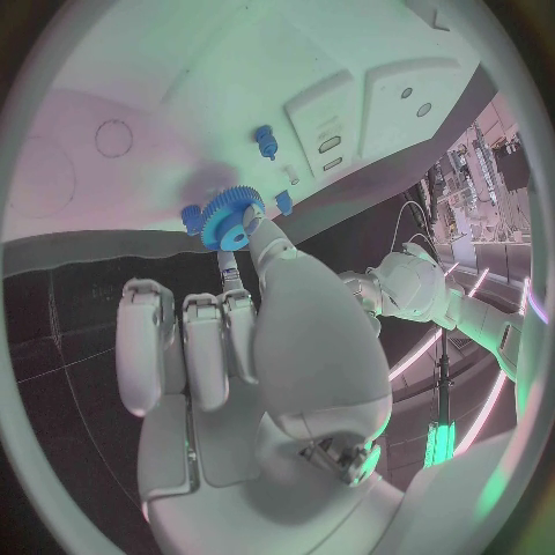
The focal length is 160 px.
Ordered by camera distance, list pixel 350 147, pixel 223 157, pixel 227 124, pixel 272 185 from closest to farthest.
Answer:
pixel 227 124
pixel 223 157
pixel 350 147
pixel 272 185

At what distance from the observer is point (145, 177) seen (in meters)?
0.083

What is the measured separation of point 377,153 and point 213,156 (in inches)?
8.27

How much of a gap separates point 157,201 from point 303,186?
18.9 centimetres

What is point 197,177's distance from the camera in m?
0.115

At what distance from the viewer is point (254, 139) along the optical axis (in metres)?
0.105

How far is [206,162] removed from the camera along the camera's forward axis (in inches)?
4.15

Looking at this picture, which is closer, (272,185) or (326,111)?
(326,111)

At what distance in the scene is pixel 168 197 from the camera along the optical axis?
116 millimetres

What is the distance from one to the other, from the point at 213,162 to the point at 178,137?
1.49 inches

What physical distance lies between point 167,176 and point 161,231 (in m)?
0.085

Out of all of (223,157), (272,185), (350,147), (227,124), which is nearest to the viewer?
(227,124)

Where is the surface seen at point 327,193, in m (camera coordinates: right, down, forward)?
(0.105, -0.128, 0.272)

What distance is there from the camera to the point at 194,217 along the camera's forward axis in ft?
0.479

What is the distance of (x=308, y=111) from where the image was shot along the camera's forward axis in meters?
0.086

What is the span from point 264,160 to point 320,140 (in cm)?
5.5

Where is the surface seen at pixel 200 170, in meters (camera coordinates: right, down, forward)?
(-0.059, -0.071, 0.110)

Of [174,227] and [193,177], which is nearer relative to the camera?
[193,177]

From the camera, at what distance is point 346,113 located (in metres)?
0.094

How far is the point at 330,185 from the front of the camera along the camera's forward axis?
0.784ft

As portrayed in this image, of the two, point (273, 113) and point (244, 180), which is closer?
point (273, 113)

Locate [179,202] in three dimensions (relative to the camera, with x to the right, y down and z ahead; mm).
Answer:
(-92, -59, 133)

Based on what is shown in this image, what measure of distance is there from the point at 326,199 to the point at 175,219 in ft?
0.911
